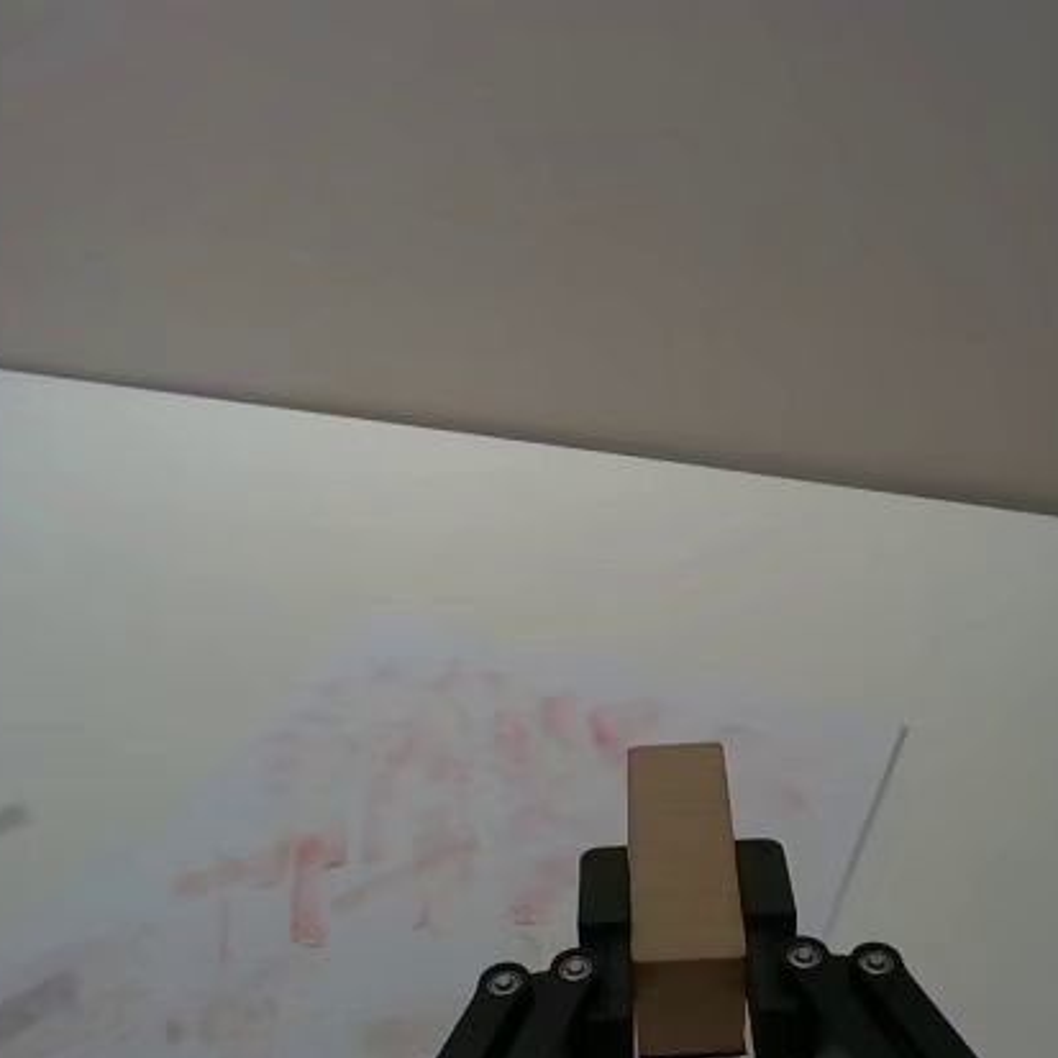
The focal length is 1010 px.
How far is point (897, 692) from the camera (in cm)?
33.4
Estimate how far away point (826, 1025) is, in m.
0.138
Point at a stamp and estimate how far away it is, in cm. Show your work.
Position in the image: (685, 885)
Opposite edges: (680, 744), (693, 1056)
Apparent size = sqrt((693 - 680)**2 + (1056 - 744)**2) = 312 px
Physical size ~ 5.3 cm
Depth = focal length * physical size / apparent size = 1010 * 5.3 / 312 = 17.2 cm
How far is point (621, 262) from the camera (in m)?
0.449
